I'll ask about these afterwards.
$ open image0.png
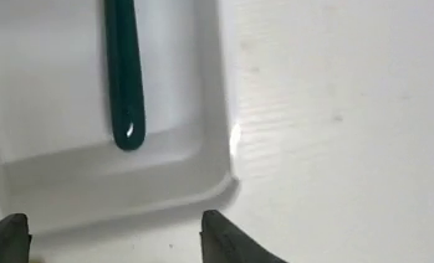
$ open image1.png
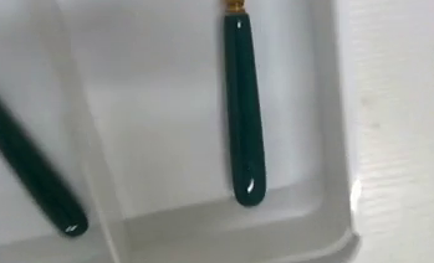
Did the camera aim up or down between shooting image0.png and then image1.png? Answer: Up
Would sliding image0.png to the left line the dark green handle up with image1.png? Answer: No
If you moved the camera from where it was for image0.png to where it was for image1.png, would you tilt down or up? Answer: Up
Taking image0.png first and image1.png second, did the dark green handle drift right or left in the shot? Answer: Right
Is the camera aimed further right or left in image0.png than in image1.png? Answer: Right
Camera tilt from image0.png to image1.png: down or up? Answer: Up
